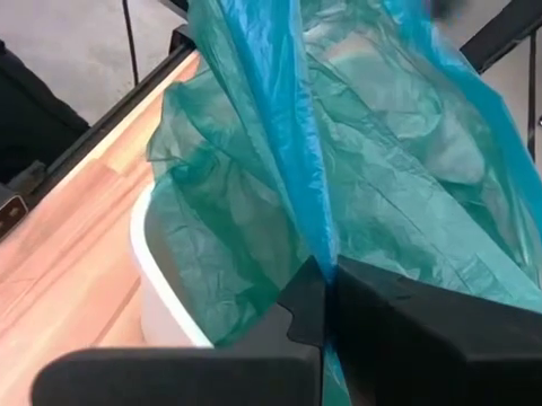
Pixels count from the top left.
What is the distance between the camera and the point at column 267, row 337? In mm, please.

61 mm

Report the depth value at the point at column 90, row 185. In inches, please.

17.3 in

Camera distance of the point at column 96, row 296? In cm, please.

39.3 cm

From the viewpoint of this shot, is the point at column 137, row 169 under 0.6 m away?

Yes

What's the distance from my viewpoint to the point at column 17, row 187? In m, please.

0.374 m

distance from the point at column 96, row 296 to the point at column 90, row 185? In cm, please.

13.1 cm

